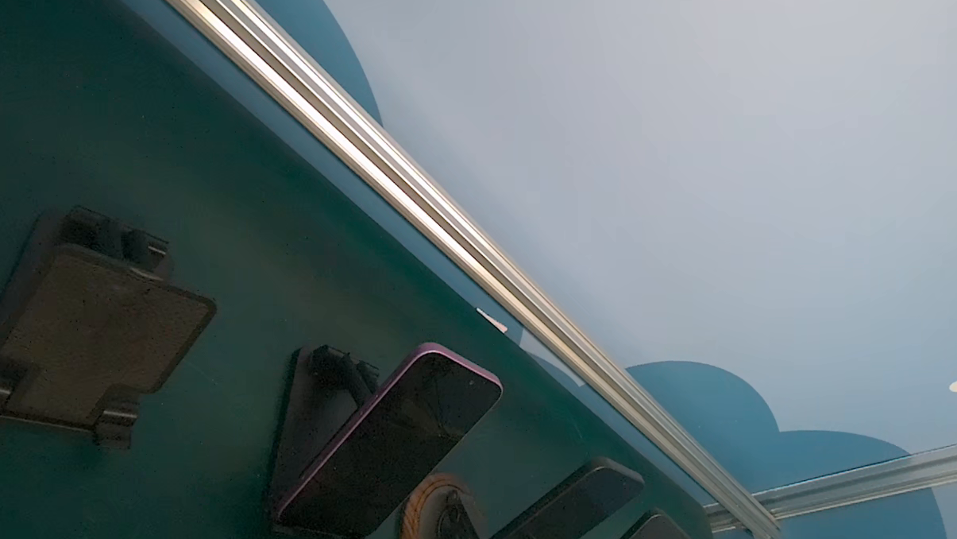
max dimension of the purple-edged phone at (437, 397):
14.6 cm
depth order the phone stand at (92, 333) vs the purple-edged phone at (437, 397) - farther:
The purple-edged phone
